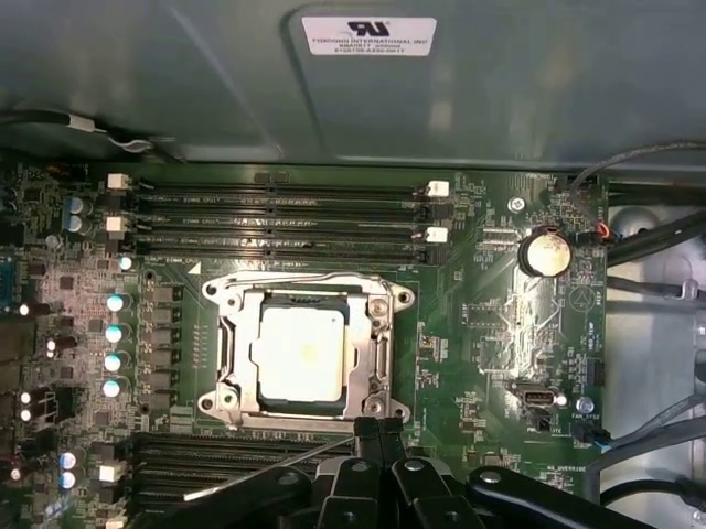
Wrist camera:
Distance of point 177,273 relative to point 18,429 in centimetres?
10.8
Need depth of point 632,141 from the camera. (in centimetres)
16.9
What's the range from the camera to point 237,269 in centimetres?
21.3
